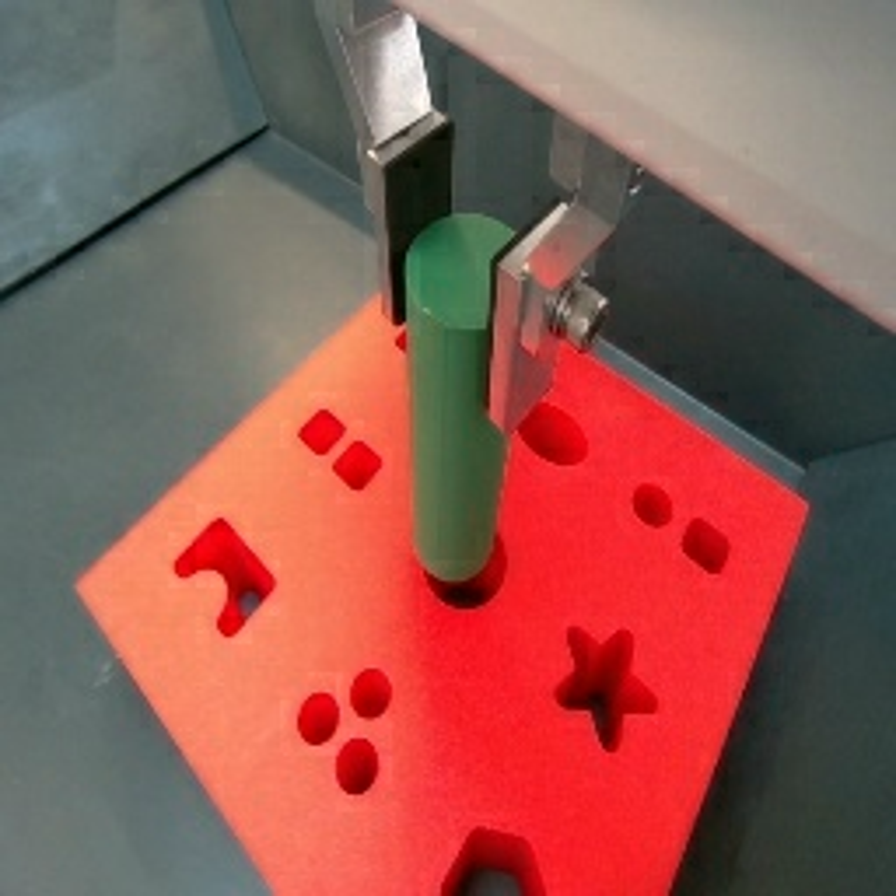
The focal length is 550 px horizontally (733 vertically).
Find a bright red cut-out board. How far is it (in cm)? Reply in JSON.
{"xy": [358, 729], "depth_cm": 19.8}
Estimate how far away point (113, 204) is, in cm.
44.0
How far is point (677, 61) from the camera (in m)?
0.066
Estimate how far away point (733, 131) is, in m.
0.064
